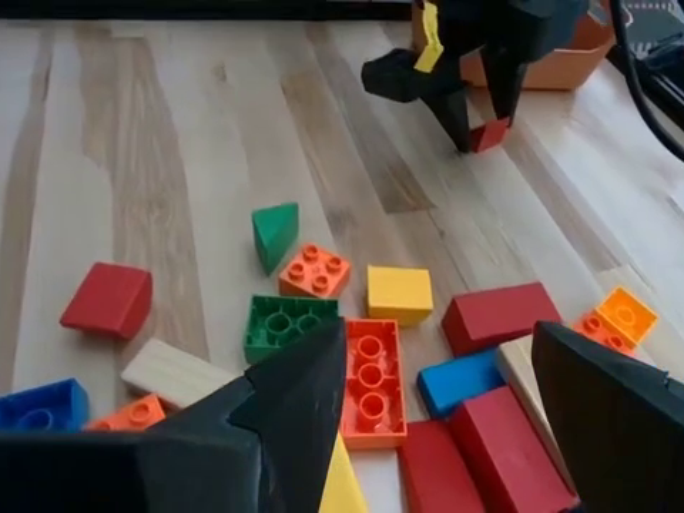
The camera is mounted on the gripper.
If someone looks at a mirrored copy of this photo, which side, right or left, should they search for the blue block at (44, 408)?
right
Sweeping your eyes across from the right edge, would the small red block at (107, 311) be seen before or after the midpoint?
after
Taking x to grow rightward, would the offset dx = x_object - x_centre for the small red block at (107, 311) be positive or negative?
negative
